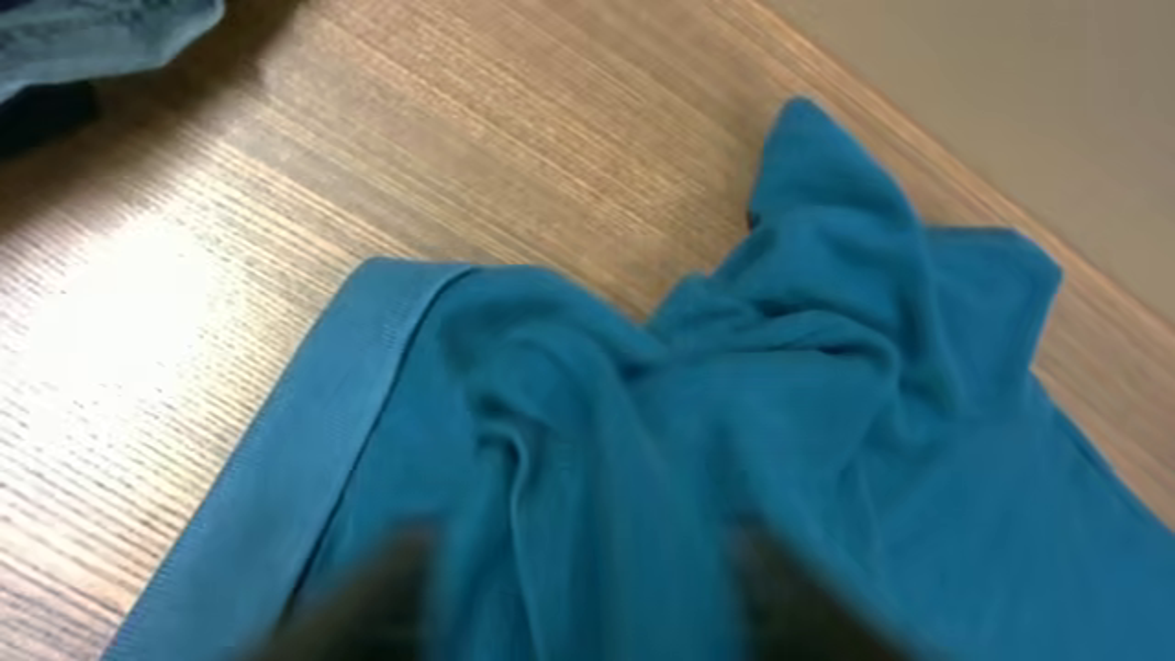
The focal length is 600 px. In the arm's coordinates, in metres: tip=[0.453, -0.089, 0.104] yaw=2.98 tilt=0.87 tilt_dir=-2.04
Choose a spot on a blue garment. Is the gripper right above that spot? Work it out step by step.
Blue garment: at (817, 404)
Going straight down, the gripper lands at: (476, 545)
Offset right in the picture ≈ 0.108 m
Offset up in the picture ≈ 0.046 m
Picture right, in the arm's axes = (cos(yaw), sin(yaw)) = (cos(2.98), sin(2.98)) = (-0.987, 0.161)
Picture up, in the arm's axes = (-sin(yaw), cos(yaw)) = (-0.161, -0.987)
Move = offset right × picture right + offset up × picture up = 0.108 × (-0.987, 0.161) + 0.046 × (-0.161, -0.987) = (-0.114, -0.028) m
Goal = tip + move = (0.453, -0.089) + (-0.114, -0.028) = (0.339, -0.117) m
Distance to move = √((-0.114)² + (-0.028)²) = 0.117 m
Lined up (within 0.02 m)? 0.117 ≥ 0.02, so no
